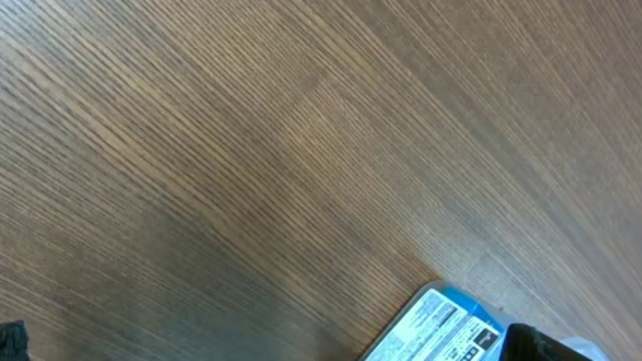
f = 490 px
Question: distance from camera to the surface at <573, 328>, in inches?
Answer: 15.0

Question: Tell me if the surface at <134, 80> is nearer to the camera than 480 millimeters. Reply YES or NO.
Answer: YES

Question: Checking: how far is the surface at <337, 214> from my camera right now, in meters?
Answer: 0.269

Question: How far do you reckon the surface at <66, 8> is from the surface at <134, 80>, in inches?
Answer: 1.5

